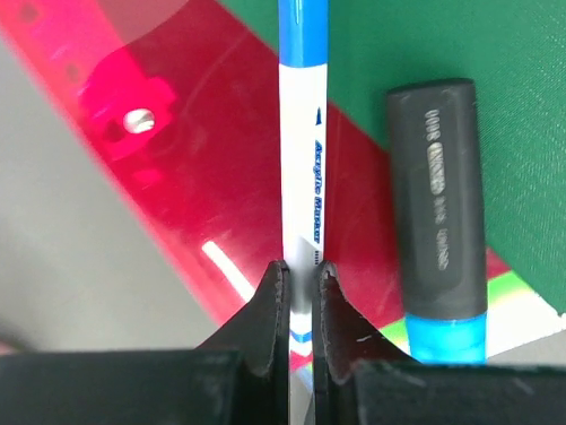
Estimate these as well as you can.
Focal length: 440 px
Please tell me the depth of the spot at pixel column 241, row 344 as seen from the camera.
a) 8.1 cm b) 4.2 cm
=> a
The red folder near column 159, row 170 is it farther from camera than the dark marker near column 436, row 215?
a) Yes b) No
=> a
Is it more than 40 cm from the camera to the spot at pixel column 85, row 204?
a) No b) Yes
=> a
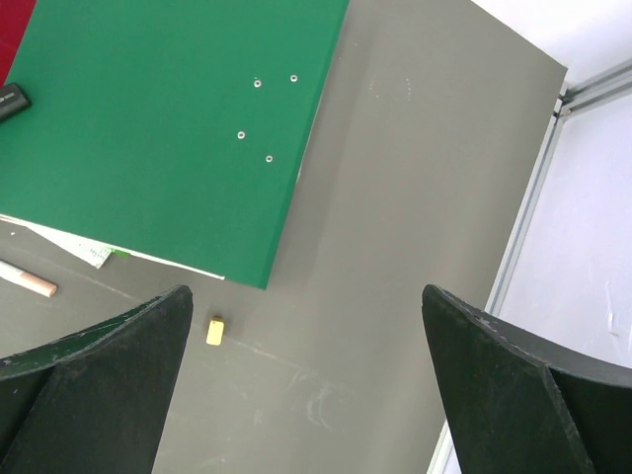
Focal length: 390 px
Please tell me the depth of the tan nub near column 214, row 331 as seen from the camera.
a) 37.0 cm b) 76.8 cm c) 8.6 cm d) 17.8 cm
=> a
The green binder near column 169, row 118 is it farther from camera than the metal frame rail near column 533, row 197?
a) No b) Yes
=> a
Is it more than 100 cm from the camera to the spot at pixel column 509, row 66?
a) Yes b) No
=> b
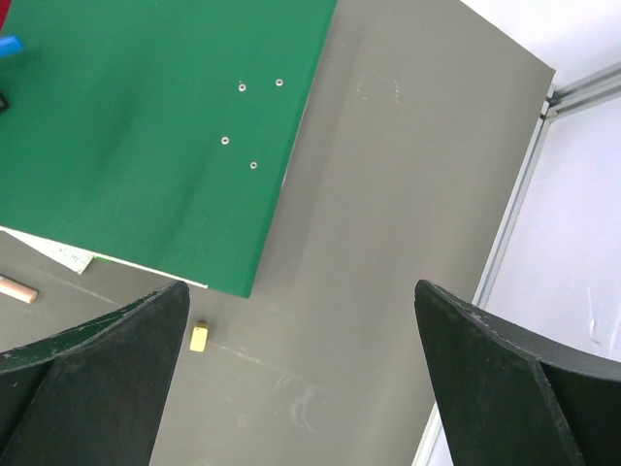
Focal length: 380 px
Please tell me the depth of the spot at pixel column 225, row 214 as seen from the camera.
a) 33.5 cm b) 71.5 cm
=> a
The tan nub near column 198, row 337 is it farther from camera than the spot at pixel column 326, row 184?
a) Yes b) No
=> b
Is it more than 80 cm from the camera to the spot at pixel column 98, row 291?
a) No b) Yes
=> a
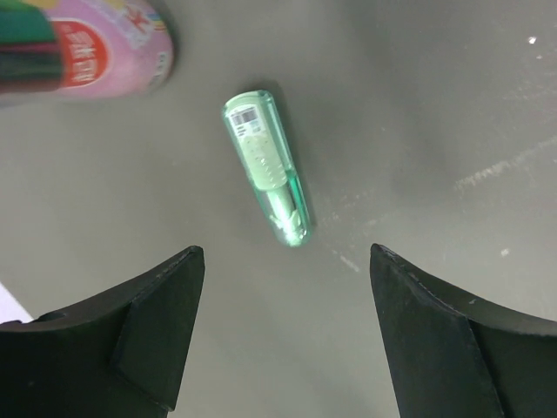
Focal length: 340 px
Please tell me the depth of the spot at pixel column 117, row 219 as seen from the camera.
a) 2.6 cm b) 11.5 cm c) 5.5 cm d) 24.3 cm
=> d
The pale green marker near column 265, row 170 is it farther from camera than the pink-capped little bottle near column 97, row 52?
a) No b) Yes
=> b
Is it more than 9 cm from the camera to the spot at pixel column 258, row 239?
a) Yes b) No
=> a
